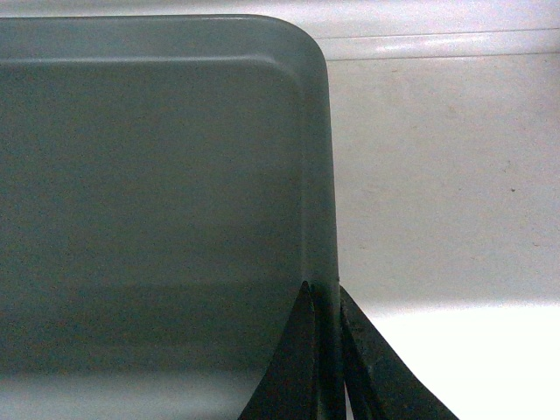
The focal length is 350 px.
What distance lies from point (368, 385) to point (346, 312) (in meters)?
0.021

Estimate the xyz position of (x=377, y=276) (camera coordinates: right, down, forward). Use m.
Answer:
(0.043, 0.028, 0.165)

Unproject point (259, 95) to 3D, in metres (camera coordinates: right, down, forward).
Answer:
(-0.011, -0.050, 0.144)

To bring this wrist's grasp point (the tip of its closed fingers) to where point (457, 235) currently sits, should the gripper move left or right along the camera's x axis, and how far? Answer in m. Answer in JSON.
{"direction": "right", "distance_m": 0.090}

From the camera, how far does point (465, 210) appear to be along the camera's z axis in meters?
0.211

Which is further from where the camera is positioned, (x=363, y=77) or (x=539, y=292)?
(x=363, y=77)

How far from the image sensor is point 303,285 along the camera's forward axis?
0.289ft

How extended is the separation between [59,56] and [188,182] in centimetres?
9.3

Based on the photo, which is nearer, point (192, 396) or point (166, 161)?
point (192, 396)

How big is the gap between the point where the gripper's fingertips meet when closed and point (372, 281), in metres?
0.067

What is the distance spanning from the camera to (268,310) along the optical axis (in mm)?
101

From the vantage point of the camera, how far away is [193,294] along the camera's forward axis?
0.342 feet

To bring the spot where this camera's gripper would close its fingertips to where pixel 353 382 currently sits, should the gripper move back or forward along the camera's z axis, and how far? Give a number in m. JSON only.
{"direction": "back", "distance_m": 0.030}

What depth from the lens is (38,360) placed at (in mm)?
97

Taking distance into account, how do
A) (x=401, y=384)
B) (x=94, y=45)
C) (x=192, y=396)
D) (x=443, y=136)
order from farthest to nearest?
(x=443, y=136) > (x=94, y=45) > (x=192, y=396) > (x=401, y=384)

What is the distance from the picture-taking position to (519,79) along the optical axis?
0.306 meters

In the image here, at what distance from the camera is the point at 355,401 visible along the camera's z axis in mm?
70

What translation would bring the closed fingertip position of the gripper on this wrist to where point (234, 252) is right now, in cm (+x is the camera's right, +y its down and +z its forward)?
(-2.5, -1.2, 1.0)

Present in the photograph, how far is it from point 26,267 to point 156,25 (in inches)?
4.18

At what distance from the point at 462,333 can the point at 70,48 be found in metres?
0.227

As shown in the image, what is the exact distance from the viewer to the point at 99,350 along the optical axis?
0.097m

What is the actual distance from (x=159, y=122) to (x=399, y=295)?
5.27 inches

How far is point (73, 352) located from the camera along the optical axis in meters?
0.097

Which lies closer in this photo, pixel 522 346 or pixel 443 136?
pixel 522 346

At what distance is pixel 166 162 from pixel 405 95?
22.2cm

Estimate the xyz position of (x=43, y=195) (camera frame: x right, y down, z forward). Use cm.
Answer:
(-8.4, -0.7, 12.1)

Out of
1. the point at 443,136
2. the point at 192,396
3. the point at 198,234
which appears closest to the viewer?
the point at 192,396
